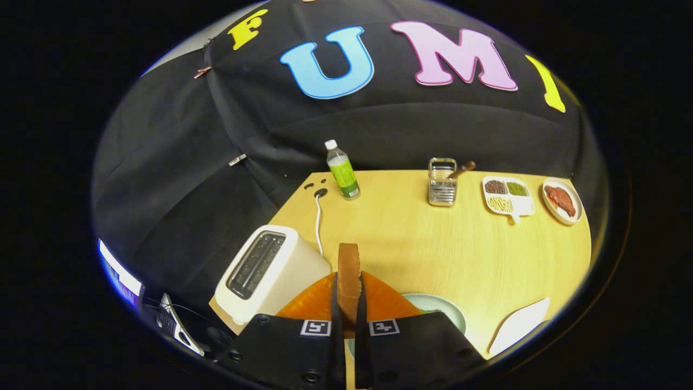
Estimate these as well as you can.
Give me the range from the camera to the cream toaster at 268,273. (Unit: inches) A rough figure will do. Answer: 8 inches
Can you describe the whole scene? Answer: A wooden table stands in front of black cloth decorated with large colourful letters. On it are a white toaster, a bottle with a green label, a metal holder, a divided dish and a bowl of reddish food. In the foreground, a gripper with orange fingers holds a brown slice.
If I'm looking through this camera, how far away is the wooden table at 433,249 in inches? A rough figure will do. Answer: 14 inches
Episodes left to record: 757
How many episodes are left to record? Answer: There are 757 episodes left to record.
I want to know how far the spot at 472,180 is from the camera. (Unit: inches) A rough figure will do. Answer: 19 inches
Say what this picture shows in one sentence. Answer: A gripper holds a brown slice over a wooden table with a toaster, a bottle and some dishes of food.
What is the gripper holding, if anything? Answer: A brown slice, like bread
Is the pale green dish at 450,309 or the green-labelled bottle at 342,171 the nearer one? Answer: the pale green dish
